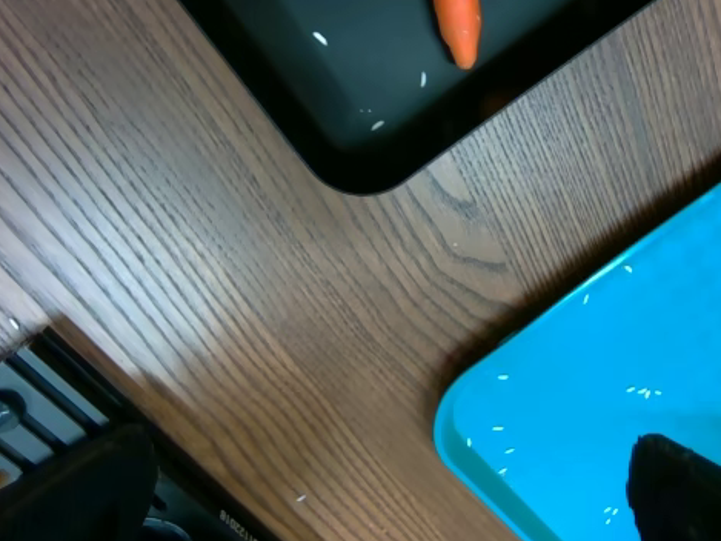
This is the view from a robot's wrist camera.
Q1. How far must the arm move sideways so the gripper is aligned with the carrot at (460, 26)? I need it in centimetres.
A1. Right by 2.6 centimeters.

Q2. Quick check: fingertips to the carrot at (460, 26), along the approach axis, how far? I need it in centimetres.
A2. 14.4 centimeters.

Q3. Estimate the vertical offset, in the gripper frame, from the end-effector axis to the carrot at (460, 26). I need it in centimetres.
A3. Up by 7.4 centimeters.

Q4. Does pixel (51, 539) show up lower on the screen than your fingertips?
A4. Yes.

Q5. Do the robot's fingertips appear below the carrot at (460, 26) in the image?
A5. Yes.

